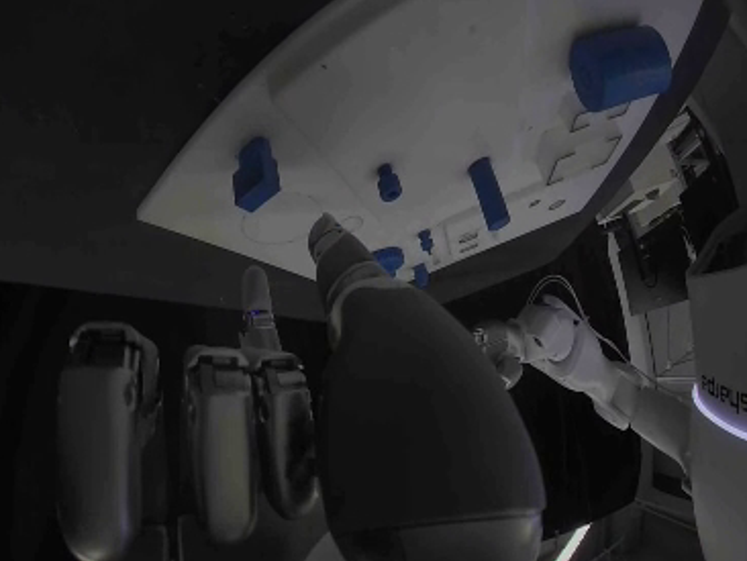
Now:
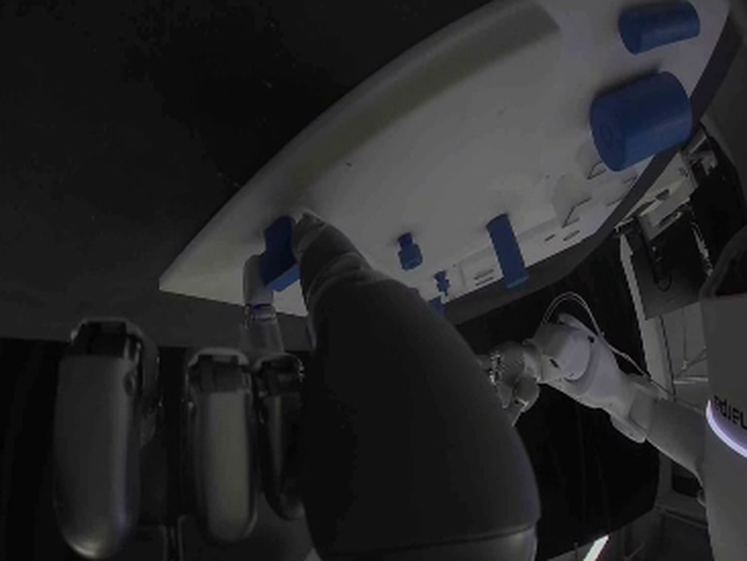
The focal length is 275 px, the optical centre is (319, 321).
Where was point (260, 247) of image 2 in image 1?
[233, 168]
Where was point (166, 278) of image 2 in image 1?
[144, 207]
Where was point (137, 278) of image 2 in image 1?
[115, 207]
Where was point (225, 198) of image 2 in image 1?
[204, 116]
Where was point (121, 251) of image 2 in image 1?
[100, 174]
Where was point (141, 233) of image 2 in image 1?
[121, 153]
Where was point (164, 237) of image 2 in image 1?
[143, 158]
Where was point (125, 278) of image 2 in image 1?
[103, 207]
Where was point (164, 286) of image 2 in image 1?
[141, 216]
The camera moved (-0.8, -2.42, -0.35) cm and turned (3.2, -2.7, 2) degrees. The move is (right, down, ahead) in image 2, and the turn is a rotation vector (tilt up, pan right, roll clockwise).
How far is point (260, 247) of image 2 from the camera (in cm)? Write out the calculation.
Match in image 1: (233, 168)
Lens distortion: too large to triangulate
Depth ≈ 15.6 cm
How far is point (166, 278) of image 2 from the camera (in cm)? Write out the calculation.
Match in image 1: (144, 207)
Lens distortion: too large to triangulate
Depth ≈ 16.0 cm
